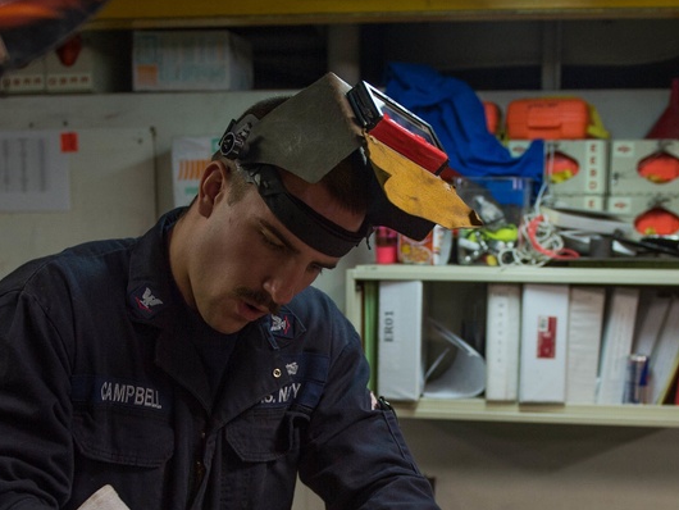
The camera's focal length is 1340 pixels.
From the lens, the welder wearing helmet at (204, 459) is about 1.8 meters away.
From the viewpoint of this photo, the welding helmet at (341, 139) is 1.7 meters away.
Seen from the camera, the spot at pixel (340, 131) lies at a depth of 1.7 meters.
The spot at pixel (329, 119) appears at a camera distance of 1.7 meters.
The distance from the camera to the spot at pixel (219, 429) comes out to 1.8 meters.
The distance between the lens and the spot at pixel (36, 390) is 1.7 meters.
